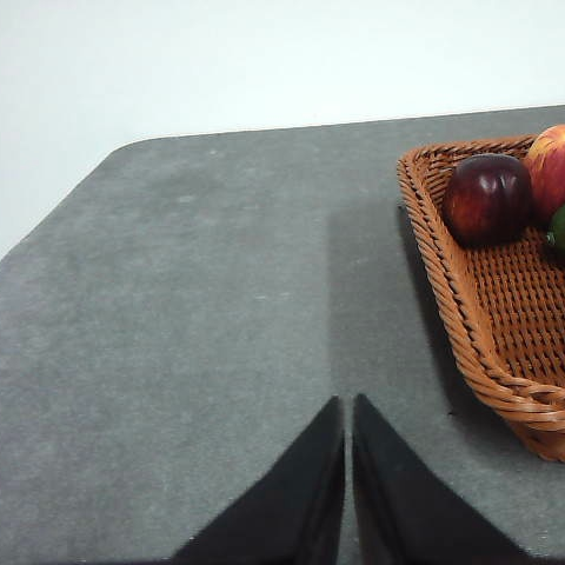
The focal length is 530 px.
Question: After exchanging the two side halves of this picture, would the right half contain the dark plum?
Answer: No.

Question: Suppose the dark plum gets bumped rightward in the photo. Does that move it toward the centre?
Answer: No.

